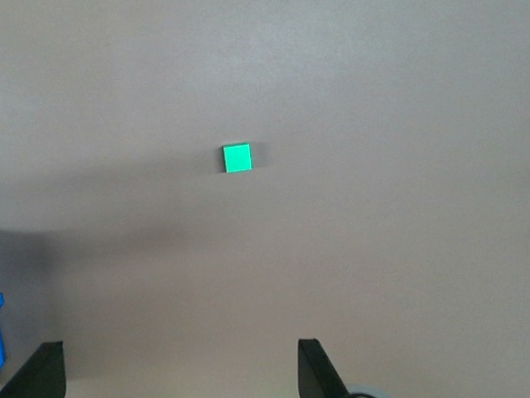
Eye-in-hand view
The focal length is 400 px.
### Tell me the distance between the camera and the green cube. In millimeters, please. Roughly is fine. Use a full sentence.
The distance between the lens and the green cube is 550 millimetres.

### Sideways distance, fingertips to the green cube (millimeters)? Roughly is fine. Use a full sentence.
To be in line with the green cube, the fingertips should slide 54 millimetres right.

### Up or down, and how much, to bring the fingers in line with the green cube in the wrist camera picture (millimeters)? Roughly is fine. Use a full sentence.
Measured in the wrist cam image, the green cube's vertical distance from the end effector's aim line is 81 millimetres up.

